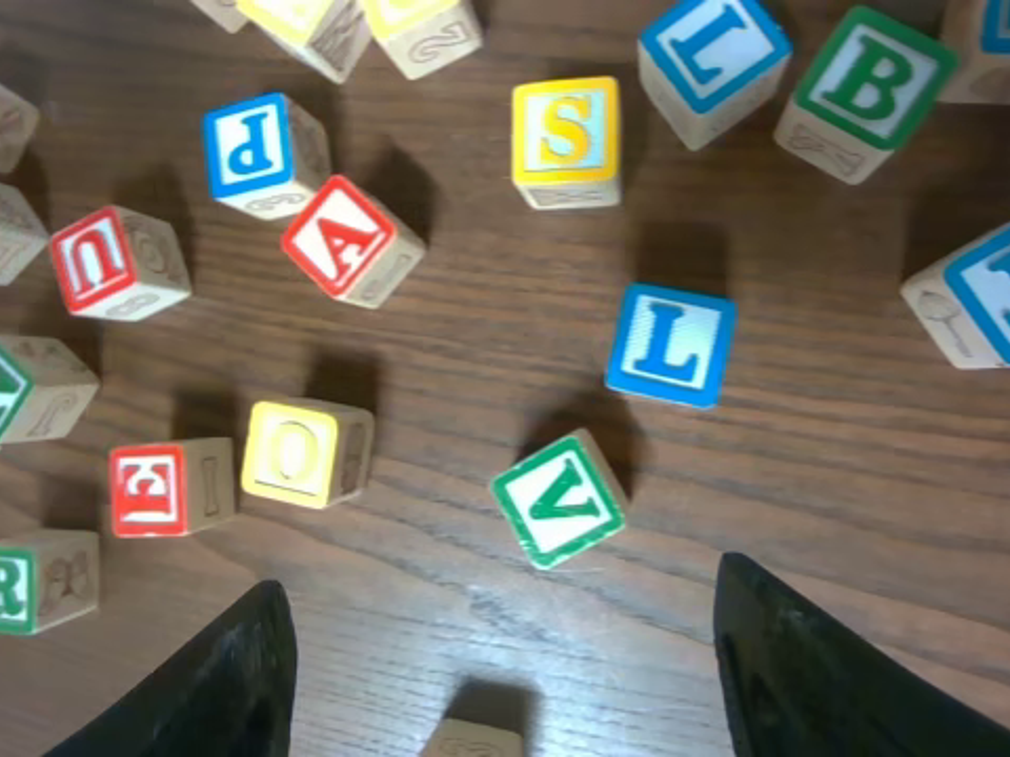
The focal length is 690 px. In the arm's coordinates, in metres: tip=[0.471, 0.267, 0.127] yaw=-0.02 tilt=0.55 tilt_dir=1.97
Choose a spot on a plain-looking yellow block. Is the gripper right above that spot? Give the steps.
Plain-looking yellow block: pixel (310, 438)
Where the gripper would land: (571, 523)
Error right in the picture ~ -0.080 m
Error up in the picture ~ 0.023 m
Picture right, in the arm's axes = (cos(yaw), sin(yaw)) = (cos(-0.02), sin(-0.02)) = (1.000, -0.020)
Picture up, in the arm's axes = (-sin(yaw), cos(yaw)) = (0.020, 1.000)
Move = error right * picture right + error up * picture up = -0.080 * (1.000, -0.020) + 0.023 * (0.020, 1.000) = (-0.080, 0.025) m
New position = tip + move = (0.471, 0.267) + (-0.080, 0.025) = (0.391, 0.292) m
Length of the move = sqrt((-0.080)**2 + 0.025**2) = 0.084 m
Lined up (within 0.02 m)? 0.084 >= 0.02, so no
